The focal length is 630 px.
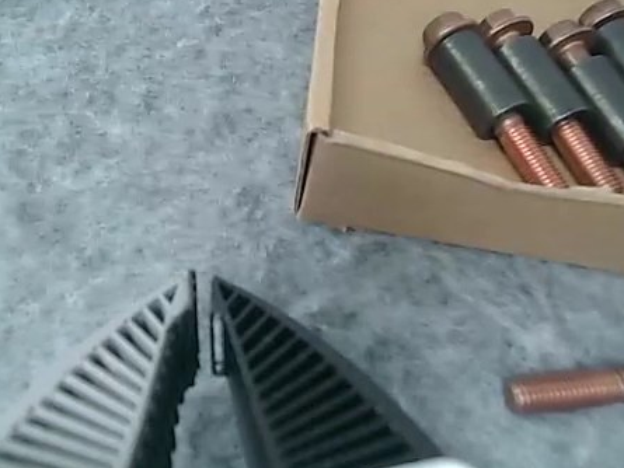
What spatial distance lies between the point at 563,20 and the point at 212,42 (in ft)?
0.410

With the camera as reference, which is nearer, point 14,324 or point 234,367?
point 234,367

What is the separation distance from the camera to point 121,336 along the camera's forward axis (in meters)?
0.103

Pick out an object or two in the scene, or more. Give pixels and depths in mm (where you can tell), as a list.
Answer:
- bare copper bolt (612, 384): 174 mm
- cardboard box (338, 49)

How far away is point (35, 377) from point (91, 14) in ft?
0.453

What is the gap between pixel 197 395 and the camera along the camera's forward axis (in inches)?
6.42

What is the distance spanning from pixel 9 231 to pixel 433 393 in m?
0.128

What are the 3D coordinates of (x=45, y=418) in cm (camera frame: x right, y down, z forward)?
(-3.6, 2.5, 8.5)

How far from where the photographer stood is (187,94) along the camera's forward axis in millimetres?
215

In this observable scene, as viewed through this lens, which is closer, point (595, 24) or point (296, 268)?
point (296, 268)

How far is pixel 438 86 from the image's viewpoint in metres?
0.227

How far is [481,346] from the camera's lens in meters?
0.180

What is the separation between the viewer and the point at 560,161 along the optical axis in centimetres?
21.5

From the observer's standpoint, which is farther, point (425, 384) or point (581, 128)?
point (581, 128)

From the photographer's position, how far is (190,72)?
8.68 inches

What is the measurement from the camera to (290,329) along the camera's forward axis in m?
0.110

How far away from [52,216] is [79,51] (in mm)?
70

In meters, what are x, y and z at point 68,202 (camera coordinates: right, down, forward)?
(-0.074, -0.010, 0.188)
